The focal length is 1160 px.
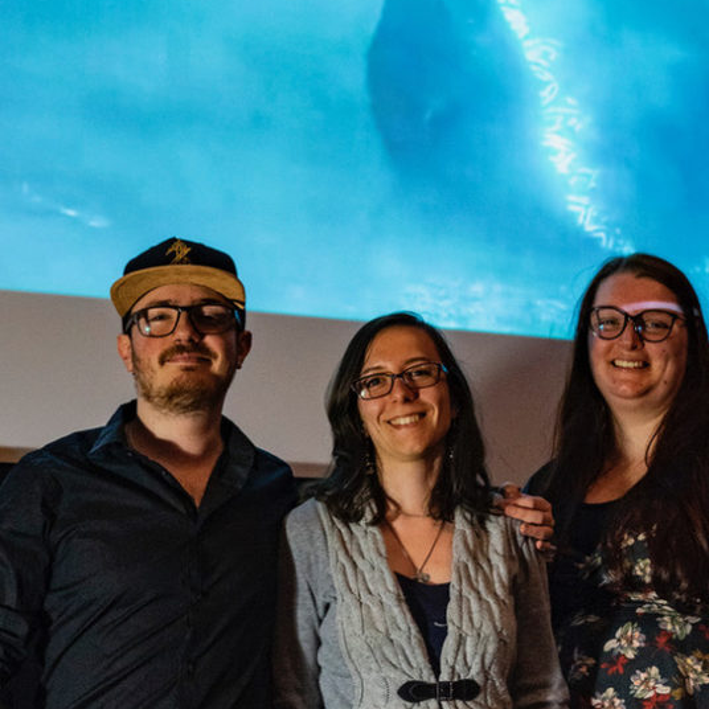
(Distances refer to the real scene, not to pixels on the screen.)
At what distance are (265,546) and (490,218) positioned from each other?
3.05ft

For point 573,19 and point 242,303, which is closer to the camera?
point 242,303

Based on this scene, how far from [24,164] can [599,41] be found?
1.12 meters

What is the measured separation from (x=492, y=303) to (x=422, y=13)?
21.7 inches

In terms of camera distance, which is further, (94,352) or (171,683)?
(94,352)

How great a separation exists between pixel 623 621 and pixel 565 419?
0.36 m

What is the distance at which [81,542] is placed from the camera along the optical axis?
137 cm

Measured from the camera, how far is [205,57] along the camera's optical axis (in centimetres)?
202

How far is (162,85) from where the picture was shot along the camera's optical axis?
199 cm

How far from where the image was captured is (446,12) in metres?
2.17

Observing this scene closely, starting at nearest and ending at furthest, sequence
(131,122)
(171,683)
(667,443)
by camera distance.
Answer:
(171,683)
(667,443)
(131,122)

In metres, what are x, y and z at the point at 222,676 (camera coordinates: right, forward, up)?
(-0.16, 1.36, -0.38)

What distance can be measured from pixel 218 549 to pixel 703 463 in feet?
2.20

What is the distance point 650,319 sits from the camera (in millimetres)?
1676

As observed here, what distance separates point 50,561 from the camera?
138 cm

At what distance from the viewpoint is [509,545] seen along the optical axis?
1478 millimetres

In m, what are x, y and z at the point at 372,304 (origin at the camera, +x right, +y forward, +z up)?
(0.03, 2.06, 0.09)

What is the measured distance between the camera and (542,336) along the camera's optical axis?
2.18 m

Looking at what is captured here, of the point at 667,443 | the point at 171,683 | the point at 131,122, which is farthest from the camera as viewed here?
the point at 131,122

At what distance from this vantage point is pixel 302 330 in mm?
1971

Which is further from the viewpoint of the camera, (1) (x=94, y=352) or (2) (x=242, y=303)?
(1) (x=94, y=352)

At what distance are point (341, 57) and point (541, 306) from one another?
0.59m

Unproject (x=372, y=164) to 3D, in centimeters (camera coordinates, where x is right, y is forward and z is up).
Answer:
(3, 209, 34)
